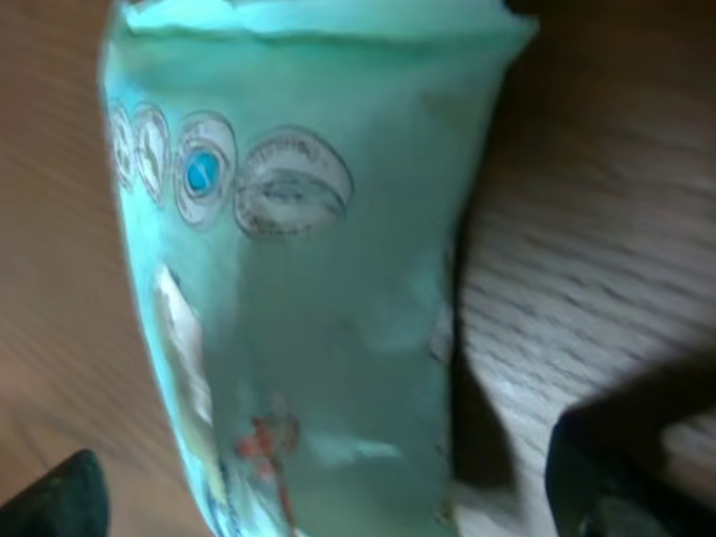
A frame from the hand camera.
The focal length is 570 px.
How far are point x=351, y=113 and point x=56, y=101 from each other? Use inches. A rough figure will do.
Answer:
about 4 inches
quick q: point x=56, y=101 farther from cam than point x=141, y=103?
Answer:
yes
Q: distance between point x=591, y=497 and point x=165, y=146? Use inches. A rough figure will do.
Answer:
about 3 inches
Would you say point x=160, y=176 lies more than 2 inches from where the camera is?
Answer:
yes
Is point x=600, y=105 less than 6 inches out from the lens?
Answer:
yes
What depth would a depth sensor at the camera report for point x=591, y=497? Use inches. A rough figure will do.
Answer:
about 3 inches
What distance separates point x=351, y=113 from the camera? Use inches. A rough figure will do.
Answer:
about 3 inches
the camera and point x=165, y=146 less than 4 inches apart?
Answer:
yes
